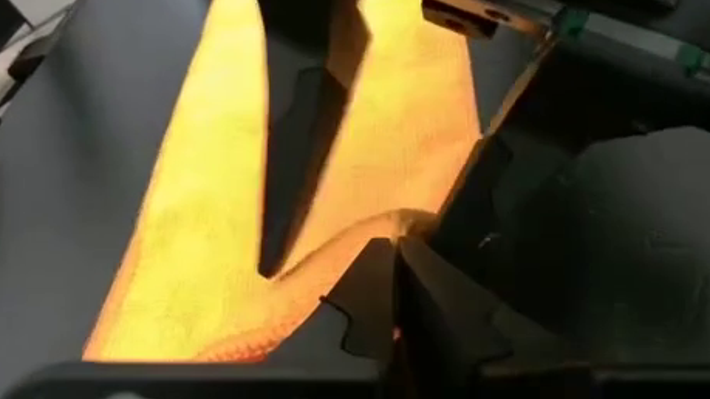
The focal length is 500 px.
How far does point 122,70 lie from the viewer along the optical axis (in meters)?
0.31

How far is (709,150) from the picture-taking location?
17.3 cm

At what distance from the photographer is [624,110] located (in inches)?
3.78

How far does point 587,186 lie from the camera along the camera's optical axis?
0.18 metres

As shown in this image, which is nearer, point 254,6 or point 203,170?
point 203,170

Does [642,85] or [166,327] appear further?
[166,327]

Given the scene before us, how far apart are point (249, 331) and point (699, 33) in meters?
0.16

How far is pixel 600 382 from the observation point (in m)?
0.04

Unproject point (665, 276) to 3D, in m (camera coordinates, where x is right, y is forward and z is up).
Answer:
(0.094, 0.155, -0.023)

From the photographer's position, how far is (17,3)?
2499 mm

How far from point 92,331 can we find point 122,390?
0.641 ft

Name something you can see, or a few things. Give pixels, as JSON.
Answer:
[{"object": "orange towel", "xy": [365, 235]}]

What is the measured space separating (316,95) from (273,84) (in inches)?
0.43

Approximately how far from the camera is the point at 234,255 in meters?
0.20

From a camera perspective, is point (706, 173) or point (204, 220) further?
point (204, 220)

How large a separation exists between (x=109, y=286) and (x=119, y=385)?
20.1 centimetres

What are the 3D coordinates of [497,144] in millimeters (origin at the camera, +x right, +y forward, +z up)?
(31, 111, 12)

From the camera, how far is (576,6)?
104 millimetres
